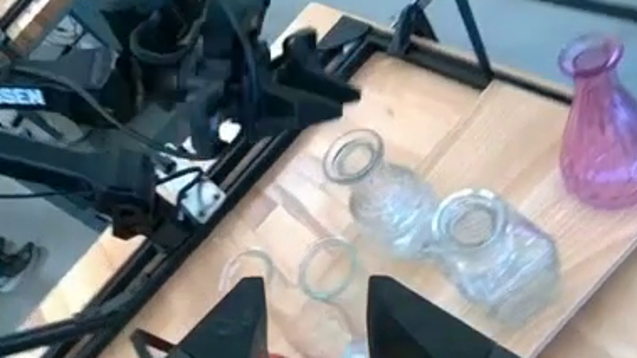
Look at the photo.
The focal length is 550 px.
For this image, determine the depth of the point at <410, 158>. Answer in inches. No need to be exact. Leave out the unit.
25
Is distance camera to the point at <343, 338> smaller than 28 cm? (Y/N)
N.
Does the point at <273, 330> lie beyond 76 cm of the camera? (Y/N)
N.
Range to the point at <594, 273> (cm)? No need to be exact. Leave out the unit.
43
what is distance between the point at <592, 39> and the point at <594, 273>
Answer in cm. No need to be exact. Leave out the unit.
17
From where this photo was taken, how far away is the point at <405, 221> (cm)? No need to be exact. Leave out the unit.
40
